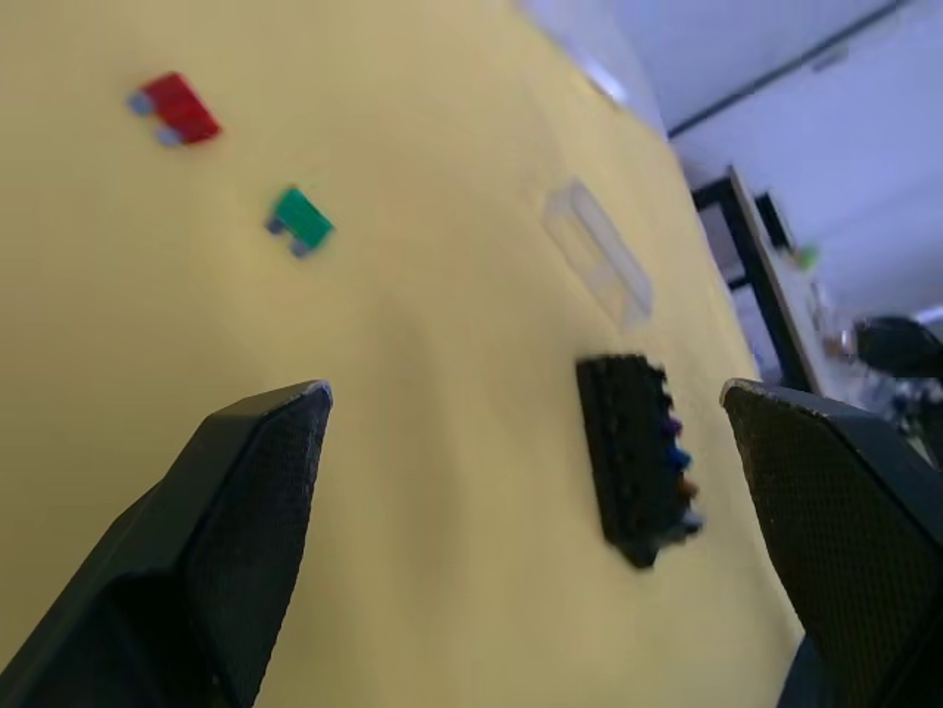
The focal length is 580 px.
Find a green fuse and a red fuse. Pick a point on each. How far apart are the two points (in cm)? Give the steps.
Green fuse: pixel (296, 217), depth: about 17.3 cm
Red fuse: pixel (168, 96), depth: about 15.3 cm
Offset across the image: about 4.0 cm
Depth offset = 17.3 - 15.3 = 2.0 cm
Distance = sqrt(offset across the image^2 + depth offset^2) = sqrt(4.0^2 + 2.0^2) = 4.5 cm
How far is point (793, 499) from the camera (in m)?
0.08
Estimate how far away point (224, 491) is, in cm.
6.3
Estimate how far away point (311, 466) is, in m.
0.09
